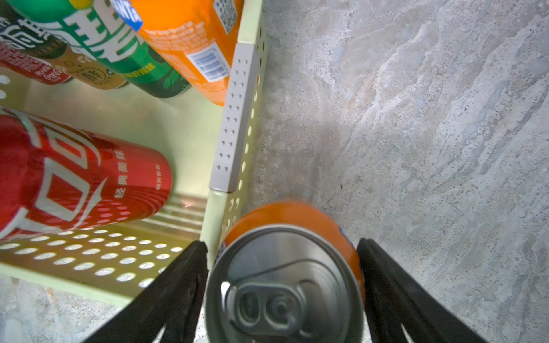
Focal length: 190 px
How far ahead along the tool axis is the basket at (235, 119) from the TCP?
5.4 cm
need to line up on the basket at (235, 119), how much each way
left by 2.7 cm and up by 6.1 cm
Is the orange can at (285, 285) less than 6.5 cm from the gripper's fingertips?
yes
